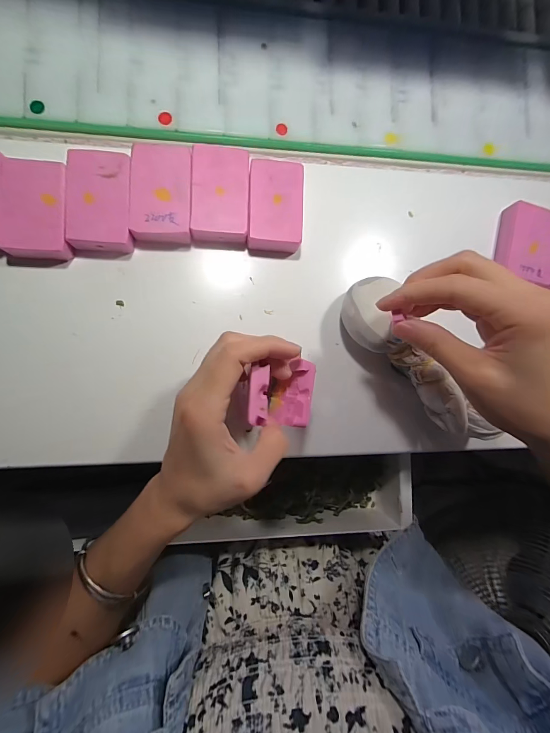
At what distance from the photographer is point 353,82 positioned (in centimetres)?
28.7

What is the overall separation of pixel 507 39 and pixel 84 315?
18.55 inches

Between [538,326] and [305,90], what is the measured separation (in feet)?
0.89

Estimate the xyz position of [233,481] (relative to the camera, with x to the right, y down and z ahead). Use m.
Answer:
(-0.023, 0.064, 0.182)

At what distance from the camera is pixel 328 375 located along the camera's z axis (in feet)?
0.92

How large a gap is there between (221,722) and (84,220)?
32.3cm

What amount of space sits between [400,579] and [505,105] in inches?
17.63

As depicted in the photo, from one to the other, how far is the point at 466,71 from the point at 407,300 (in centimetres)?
28.3

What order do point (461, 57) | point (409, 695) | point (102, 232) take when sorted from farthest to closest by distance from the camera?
point (461, 57)
point (102, 232)
point (409, 695)

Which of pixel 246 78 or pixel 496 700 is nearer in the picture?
pixel 496 700

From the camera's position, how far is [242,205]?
0.26 meters

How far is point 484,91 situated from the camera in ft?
1.00

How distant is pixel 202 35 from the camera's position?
27.3cm

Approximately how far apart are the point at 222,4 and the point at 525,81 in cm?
28.9

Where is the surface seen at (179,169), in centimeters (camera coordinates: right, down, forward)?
(-7.3, -15.1, 25.1)

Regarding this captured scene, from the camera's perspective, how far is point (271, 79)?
0.28m

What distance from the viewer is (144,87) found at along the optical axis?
0.26 metres

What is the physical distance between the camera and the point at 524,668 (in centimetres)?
19.6

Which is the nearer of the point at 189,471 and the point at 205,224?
the point at 189,471

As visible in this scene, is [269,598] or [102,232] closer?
[102,232]

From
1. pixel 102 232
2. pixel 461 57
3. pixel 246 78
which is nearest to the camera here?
pixel 102 232

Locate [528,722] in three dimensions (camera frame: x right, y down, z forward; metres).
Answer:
(0.149, 0.209, 0.192)

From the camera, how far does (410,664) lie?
0.652ft
